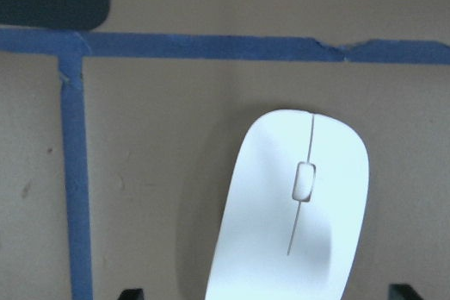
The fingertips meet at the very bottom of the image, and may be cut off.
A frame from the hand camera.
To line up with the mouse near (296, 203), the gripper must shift right.
